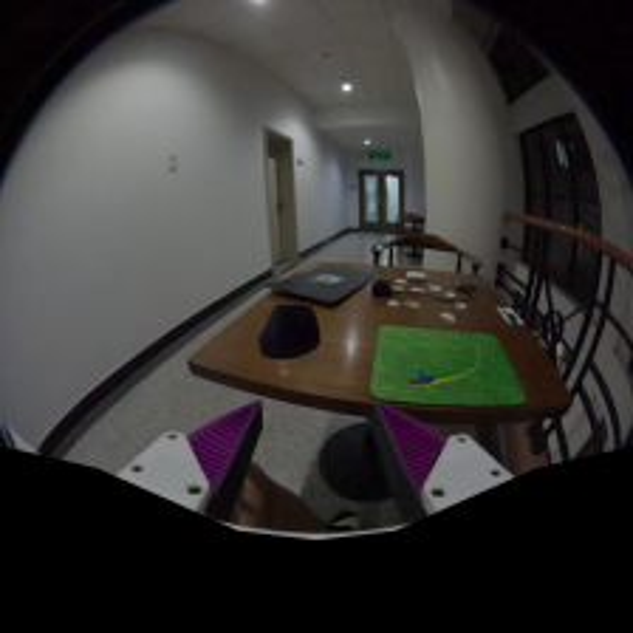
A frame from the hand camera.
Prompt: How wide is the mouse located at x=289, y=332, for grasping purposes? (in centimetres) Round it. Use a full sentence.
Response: For the mouse located at x=289, y=332, the width is 9 centimetres.

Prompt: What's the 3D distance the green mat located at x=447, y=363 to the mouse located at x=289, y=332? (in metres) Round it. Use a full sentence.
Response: Measured in 3D, the distance from the green mat located at x=447, y=363 to the mouse located at x=289, y=332 is 0.27 metres.

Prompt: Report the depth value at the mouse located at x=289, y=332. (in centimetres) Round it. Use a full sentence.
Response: Looking through the camera, the mouse located at x=289, y=332 is about 41 centimetres away.

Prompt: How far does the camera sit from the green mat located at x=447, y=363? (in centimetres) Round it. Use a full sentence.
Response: The camera sees the green mat located at x=447, y=363 at a depth of 36 centimetres.

